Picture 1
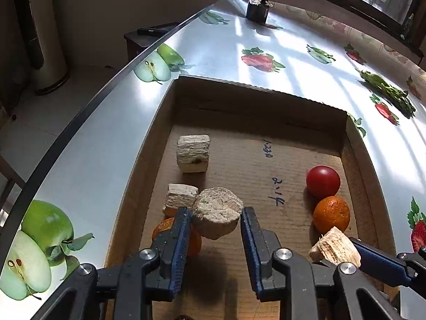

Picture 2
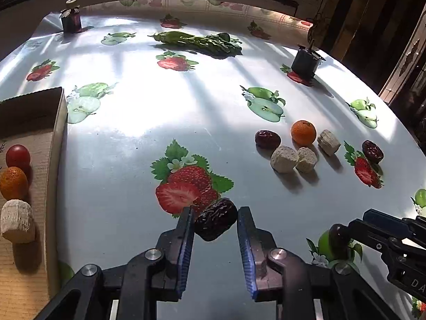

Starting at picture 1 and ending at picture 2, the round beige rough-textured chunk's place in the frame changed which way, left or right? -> right
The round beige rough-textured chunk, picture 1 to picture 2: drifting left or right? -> right
